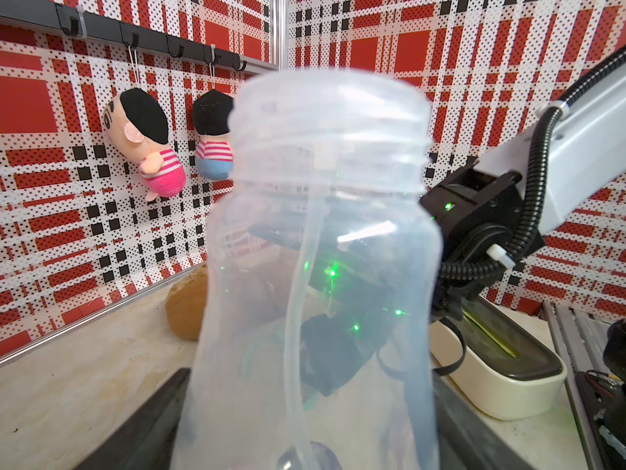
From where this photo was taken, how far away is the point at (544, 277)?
23.8 in
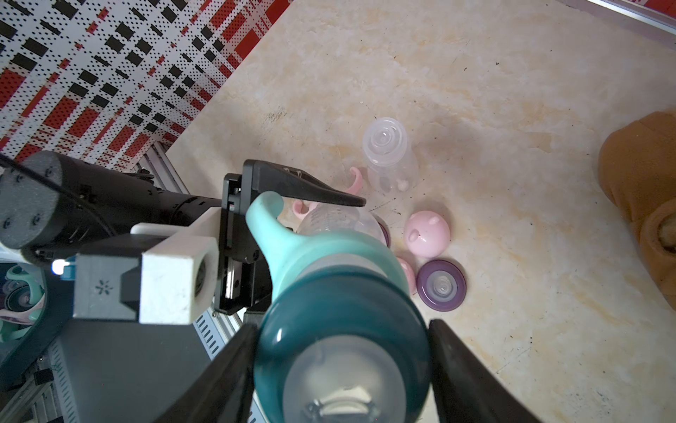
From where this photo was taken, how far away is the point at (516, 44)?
15.5 in
